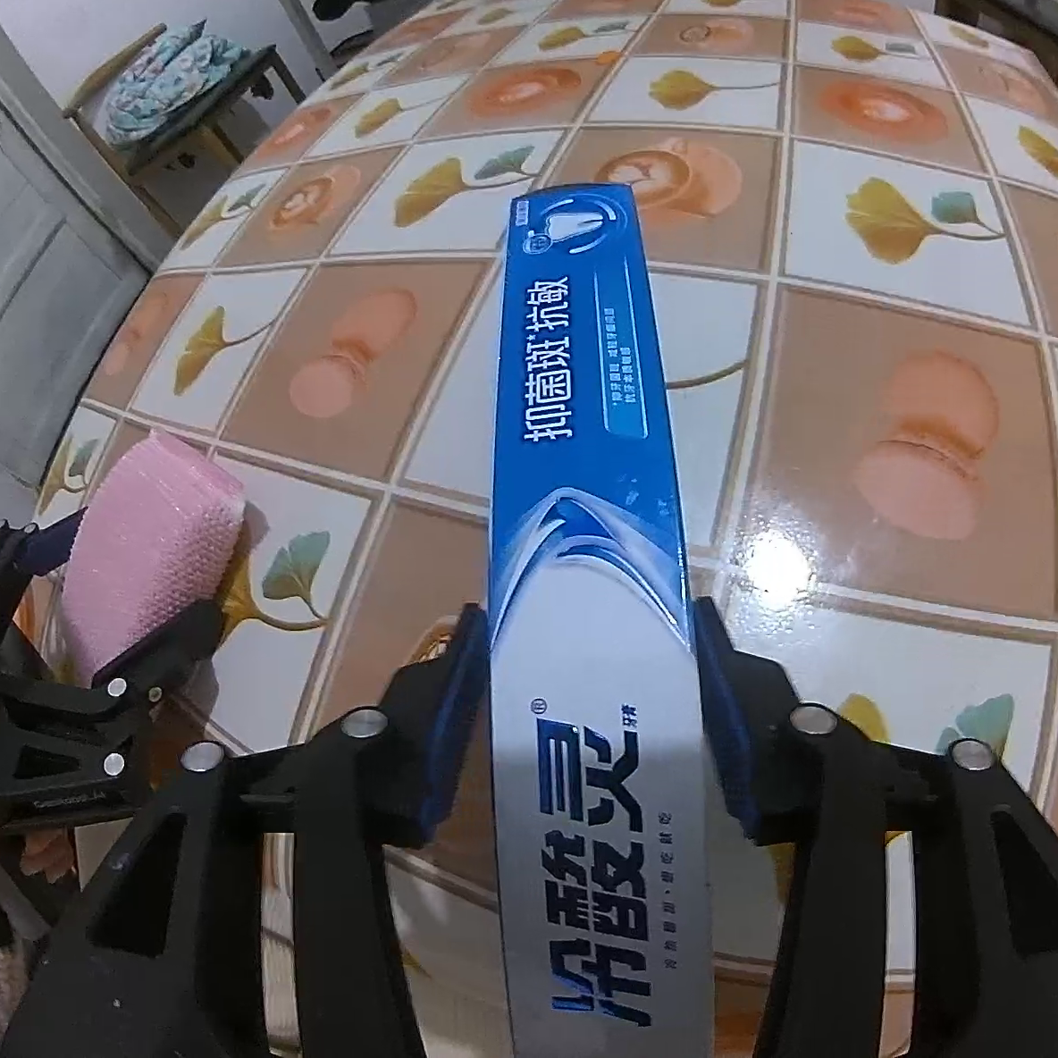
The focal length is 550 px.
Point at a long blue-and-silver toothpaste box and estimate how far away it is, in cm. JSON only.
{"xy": [599, 777], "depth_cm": 7.8}
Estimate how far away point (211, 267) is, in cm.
24.6
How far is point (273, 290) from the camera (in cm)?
22.0
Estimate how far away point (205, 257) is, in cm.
25.4
